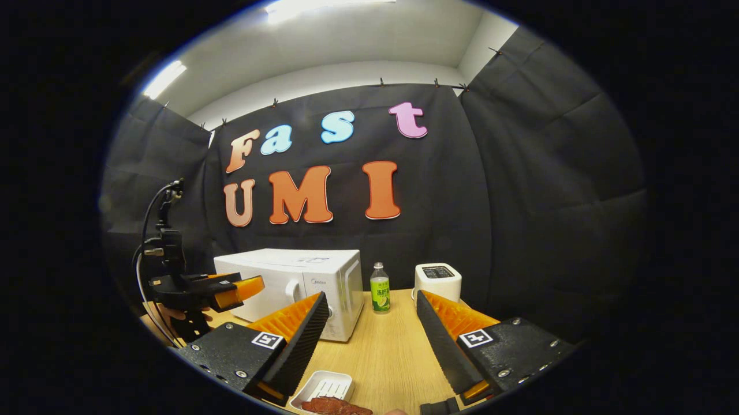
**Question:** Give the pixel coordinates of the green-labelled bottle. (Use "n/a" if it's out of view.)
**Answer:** x=379, y=287

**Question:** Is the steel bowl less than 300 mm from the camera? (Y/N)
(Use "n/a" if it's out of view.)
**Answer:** n/a

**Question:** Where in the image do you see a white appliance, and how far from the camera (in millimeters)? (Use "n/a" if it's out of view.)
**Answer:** x=437, y=282, 420 mm

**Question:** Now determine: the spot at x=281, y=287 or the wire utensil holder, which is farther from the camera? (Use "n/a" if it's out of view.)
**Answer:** n/a

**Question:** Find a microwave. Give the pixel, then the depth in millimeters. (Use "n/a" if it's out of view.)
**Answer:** x=300, y=282, 354 mm

